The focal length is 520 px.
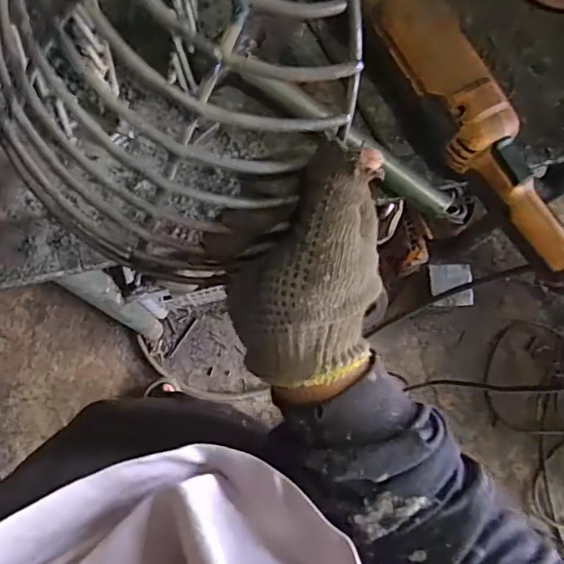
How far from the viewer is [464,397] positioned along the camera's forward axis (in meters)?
1.304

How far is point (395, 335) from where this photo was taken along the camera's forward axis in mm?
1325

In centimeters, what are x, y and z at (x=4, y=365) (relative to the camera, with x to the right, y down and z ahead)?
(-67.5, 20.2, 124.2)

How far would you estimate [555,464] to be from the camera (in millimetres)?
1289

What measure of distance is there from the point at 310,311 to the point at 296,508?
10.0 cm

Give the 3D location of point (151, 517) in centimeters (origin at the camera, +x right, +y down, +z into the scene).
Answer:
(-6.0, 10.8, 23.9)

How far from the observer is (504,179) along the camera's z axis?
1.353ft

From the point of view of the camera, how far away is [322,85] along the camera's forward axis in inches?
18.58

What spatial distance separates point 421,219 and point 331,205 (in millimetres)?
1058

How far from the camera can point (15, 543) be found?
8.61 inches

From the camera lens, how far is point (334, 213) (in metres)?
0.238

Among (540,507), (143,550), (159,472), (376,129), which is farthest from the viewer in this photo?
(540,507)

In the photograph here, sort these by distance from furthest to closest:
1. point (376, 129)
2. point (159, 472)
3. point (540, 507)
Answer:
point (540, 507)
point (376, 129)
point (159, 472)

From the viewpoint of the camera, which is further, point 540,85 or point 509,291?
point 509,291

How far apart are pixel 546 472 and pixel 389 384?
121.5 centimetres

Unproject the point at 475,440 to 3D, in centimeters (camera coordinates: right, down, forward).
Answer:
(45.6, 37.6, 127.2)

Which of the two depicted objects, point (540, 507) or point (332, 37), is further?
point (540, 507)

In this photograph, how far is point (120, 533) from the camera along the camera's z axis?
0.753 ft

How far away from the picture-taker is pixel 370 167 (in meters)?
0.229

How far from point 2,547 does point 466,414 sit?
122.5 cm

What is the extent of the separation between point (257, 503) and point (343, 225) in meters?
0.149

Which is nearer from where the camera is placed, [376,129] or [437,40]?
[437,40]

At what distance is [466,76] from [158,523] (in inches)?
14.70
